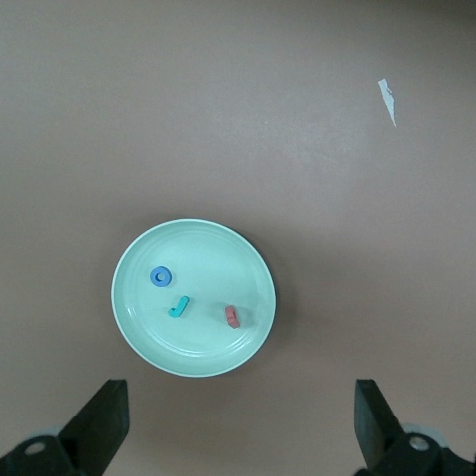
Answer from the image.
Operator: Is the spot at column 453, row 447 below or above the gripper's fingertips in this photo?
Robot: The spot at column 453, row 447 appears below the gripper's fingertips in the photo.
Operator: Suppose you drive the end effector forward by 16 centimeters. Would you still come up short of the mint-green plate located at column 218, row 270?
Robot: yes
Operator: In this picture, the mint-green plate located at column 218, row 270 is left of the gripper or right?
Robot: Left, no doubt.
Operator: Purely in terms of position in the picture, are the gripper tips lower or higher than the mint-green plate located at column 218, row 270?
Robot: In the picture, the gripper tips appear lower than the mint-green plate located at column 218, row 270.
